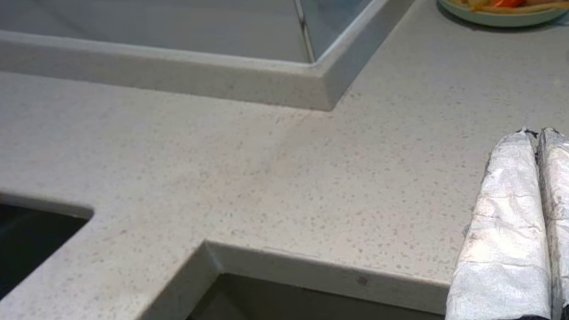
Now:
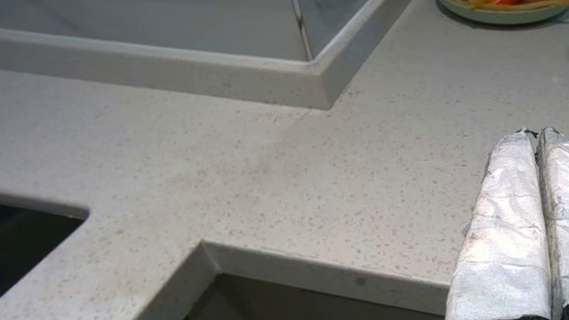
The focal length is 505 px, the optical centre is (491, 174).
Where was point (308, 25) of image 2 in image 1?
[310, 26]
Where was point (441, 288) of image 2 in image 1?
[441, 288]
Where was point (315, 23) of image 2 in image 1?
[318, 25]
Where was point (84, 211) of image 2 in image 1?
[89, 211]
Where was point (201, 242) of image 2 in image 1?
[203, 242]
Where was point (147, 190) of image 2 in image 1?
[151, 191]
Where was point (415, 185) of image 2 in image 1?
[416, 186]
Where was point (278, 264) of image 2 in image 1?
[280, 264]
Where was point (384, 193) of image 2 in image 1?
[385, 193]
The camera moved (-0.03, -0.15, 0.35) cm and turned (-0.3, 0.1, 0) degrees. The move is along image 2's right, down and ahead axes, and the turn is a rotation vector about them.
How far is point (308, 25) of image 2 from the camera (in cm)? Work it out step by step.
Same point in image 1: (310, 26)
Lens distortion: small
Without the rotation = (310, 26) rotated by (0.3, -0.1, 0) degrees = (309, 23)
Disparity in y = 23 - 25 = -2 px, too small to triangulate
Depth ≈ 45.4 cm
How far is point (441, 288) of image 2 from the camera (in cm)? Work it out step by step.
Same point in image 1: (441, 288)
Lens distortion: small
Without the rotation = (441, 288) rotated by (0.3, -0.1, 0) degrees = (440, 285)
Disparity in y = 285 - 288 = -3 px, too small to triangulate
Depth ≈ 34.4 cm
